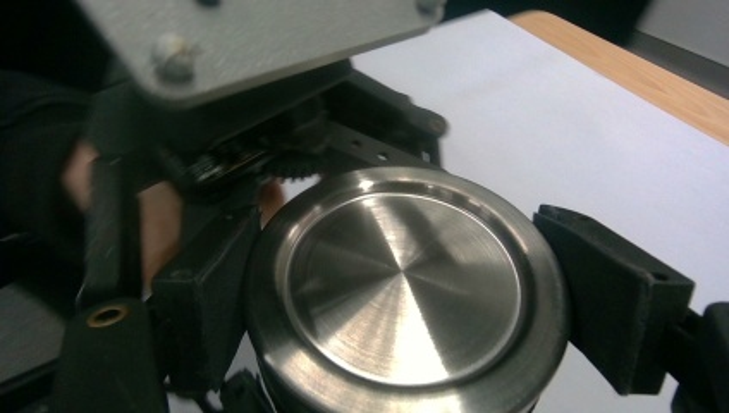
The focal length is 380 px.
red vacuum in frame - no
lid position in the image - [403, 283]
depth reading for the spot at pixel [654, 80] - 0.436 metres
